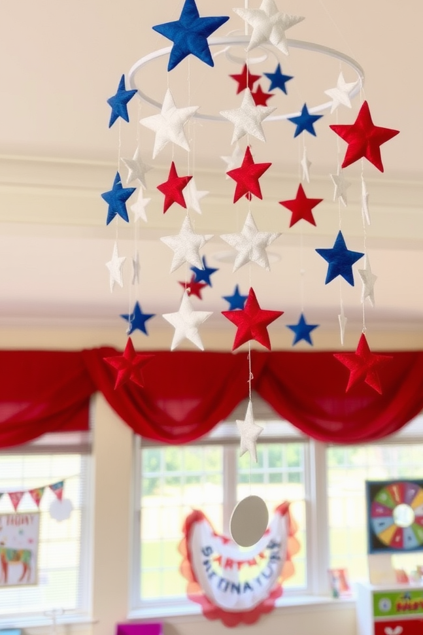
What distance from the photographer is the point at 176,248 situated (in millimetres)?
1236

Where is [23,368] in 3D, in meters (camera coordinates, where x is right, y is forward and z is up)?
(-1.33, 5.41, -0.36)

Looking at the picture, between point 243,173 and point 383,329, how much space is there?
16.2 ft

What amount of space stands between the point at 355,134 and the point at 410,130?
43.9 inches

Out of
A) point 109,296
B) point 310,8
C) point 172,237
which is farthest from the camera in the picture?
point 109,296

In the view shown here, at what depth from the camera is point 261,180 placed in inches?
102

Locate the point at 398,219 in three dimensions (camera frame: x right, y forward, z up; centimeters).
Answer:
(65, 259, 34)

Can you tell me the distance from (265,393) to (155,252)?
8.44 feet

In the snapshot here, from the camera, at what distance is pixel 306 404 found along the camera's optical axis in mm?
5673

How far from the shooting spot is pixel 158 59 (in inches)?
68.8

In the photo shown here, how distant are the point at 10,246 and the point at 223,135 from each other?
56.7 inches

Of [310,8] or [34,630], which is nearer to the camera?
[310,8]

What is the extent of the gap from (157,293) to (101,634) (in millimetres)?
2489

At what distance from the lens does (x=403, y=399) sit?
18.9 feet

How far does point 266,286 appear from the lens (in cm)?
431

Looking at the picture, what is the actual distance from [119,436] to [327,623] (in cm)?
209

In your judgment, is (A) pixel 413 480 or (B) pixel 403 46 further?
(A) pixel 413 480

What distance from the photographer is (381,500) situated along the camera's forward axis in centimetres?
567

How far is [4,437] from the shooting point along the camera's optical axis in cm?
528

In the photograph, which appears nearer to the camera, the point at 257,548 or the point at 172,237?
the point at 172,237

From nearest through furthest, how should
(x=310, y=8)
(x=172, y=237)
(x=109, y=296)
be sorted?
(x=172, y=237)
(x=310, y=8)
(x=109, y=296)

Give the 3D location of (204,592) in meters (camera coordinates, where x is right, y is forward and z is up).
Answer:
(-0.04, 5.42, -1.97)

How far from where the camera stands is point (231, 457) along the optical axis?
5.72 meters
